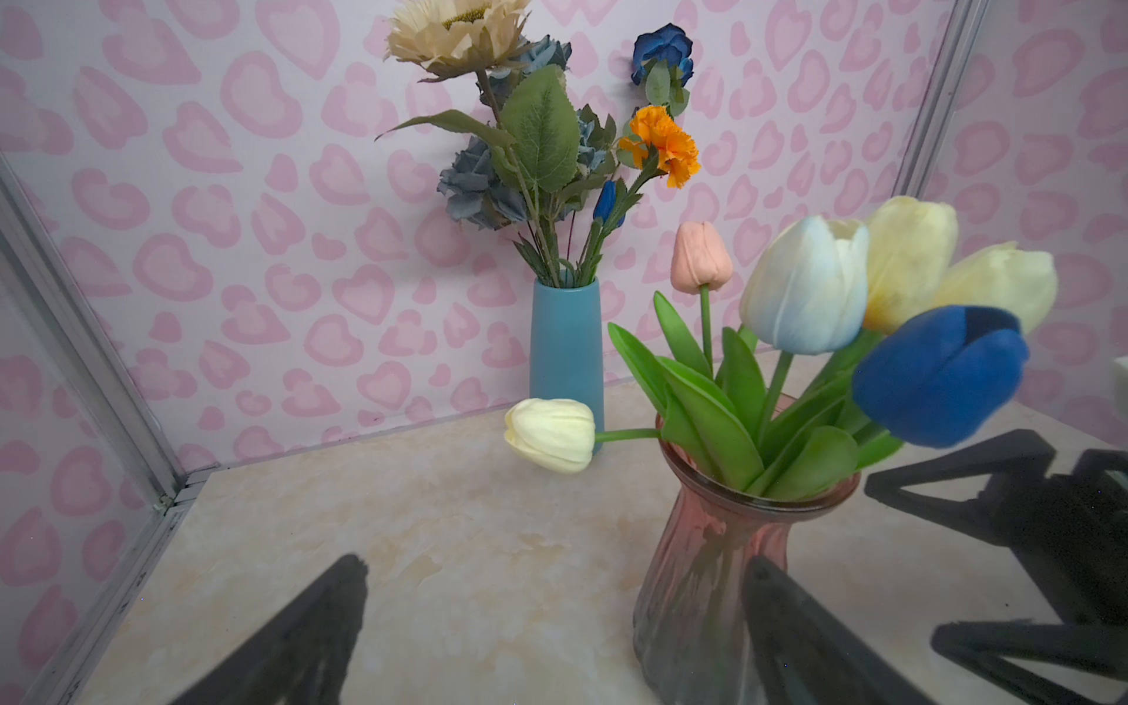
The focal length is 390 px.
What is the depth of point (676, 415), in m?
0.208
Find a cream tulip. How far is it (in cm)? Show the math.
Location: (550, 435)
Edge pixels: (504, 434), (595, 436)
Size in the image = sqrt((595 - 504)^2 + (436 - 434)^2) = 91 px
Physical size: about 5.2 cm
Depth = focal length * physical size / size in the image = 390 * 5.2 / 91 = 22.3 cm
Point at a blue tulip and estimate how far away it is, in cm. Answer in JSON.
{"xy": [940, 375], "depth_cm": 12.2}
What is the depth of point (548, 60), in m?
0.350
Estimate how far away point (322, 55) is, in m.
0.413
